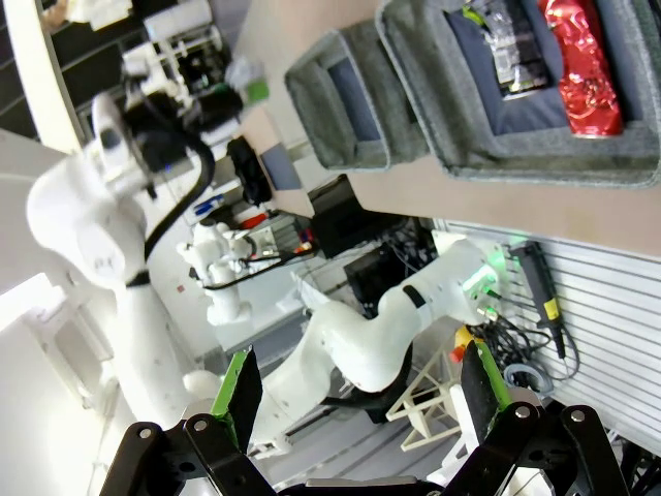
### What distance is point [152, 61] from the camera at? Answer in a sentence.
I'd say 4.45m.

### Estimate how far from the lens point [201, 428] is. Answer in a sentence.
The camera is 0.09m from point [201, 428].

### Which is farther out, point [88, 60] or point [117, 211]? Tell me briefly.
point [88, 60]

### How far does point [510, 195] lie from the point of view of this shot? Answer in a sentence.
It's roughly 0.45m from the lens.

